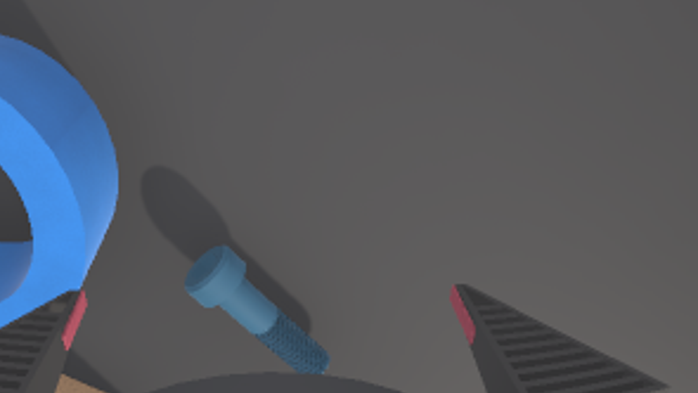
Estimate the distance between the camera and the bolt at [251, 308].
232 mm
Estimate the distance between the camera and the spot at pixel [190, 214].
230 mm
Estimate the distance between the camera and the spot at pixel [597, 124].
235 mm
